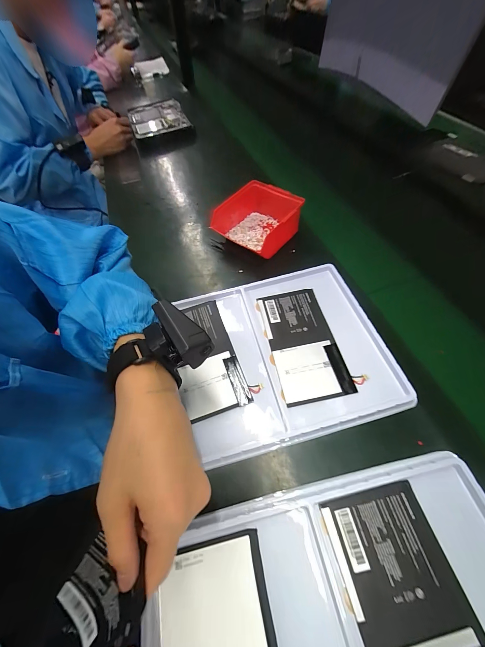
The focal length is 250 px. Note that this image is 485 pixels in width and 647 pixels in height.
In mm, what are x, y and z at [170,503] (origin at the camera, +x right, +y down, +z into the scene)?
(-47, 117, 162)

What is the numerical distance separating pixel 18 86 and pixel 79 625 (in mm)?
979

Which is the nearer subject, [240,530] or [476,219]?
[240,530]

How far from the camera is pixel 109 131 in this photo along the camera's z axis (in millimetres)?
718

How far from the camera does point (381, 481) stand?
244mm

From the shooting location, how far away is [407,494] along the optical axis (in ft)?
0.791

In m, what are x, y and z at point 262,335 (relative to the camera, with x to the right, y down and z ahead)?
(0.030, 0.018, 0.368)

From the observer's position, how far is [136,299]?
24.9 centimetres

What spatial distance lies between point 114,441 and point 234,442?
0.143 meters

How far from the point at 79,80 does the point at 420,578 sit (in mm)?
1365

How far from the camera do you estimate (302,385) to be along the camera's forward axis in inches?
12.79

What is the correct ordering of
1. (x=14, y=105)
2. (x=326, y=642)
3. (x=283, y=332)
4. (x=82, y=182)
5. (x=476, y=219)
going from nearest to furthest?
(x=326, y=642), (x=283, y=332), (x=14, y=105), (x=476, y=219), (x=82, y=182)

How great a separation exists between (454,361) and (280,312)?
335mm

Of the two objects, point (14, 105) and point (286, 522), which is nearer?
point (286, 522)

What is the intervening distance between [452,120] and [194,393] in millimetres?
1152

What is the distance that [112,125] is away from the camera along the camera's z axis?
709 mm

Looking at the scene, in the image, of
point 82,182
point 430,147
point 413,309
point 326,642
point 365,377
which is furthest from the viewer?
point 430,147

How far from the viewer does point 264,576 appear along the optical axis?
0.720ft

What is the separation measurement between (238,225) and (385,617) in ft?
1.794

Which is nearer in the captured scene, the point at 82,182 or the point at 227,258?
the point at 227,258

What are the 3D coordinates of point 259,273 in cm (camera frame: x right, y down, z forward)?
(3.0, -8.9, 44.5)

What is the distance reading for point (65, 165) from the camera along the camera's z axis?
65.6 centimetres

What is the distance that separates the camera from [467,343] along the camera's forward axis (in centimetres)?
43.3
